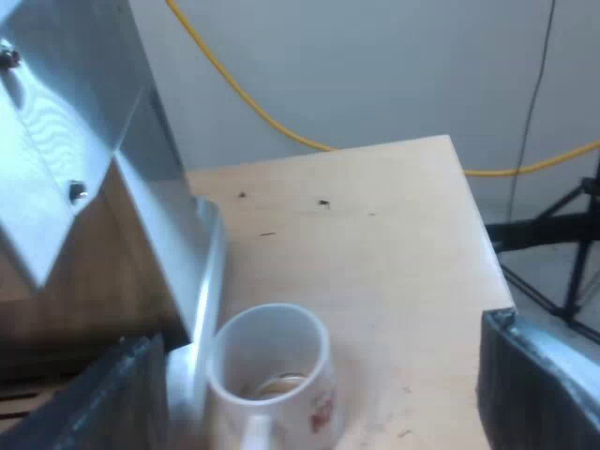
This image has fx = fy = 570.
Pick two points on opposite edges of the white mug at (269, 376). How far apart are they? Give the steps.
Physical span ≈ 8.5 cm
Edge pixels: (208, 376), (335, 376)
Apparent span = 335 − 208 = 127 px
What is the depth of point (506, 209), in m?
1.133
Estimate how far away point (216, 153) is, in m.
1.012
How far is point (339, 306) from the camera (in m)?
0.516
